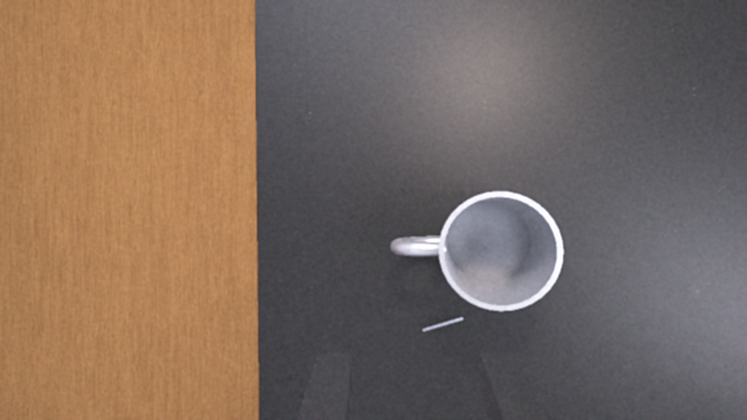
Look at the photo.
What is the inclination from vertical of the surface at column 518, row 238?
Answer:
90 degrees
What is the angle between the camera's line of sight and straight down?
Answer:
11 degrees
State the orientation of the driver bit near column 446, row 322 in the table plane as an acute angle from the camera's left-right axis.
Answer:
20 degrees
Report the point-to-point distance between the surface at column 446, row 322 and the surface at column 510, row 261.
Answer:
7.3 cm
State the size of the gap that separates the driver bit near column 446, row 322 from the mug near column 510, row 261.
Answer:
3.0 cm
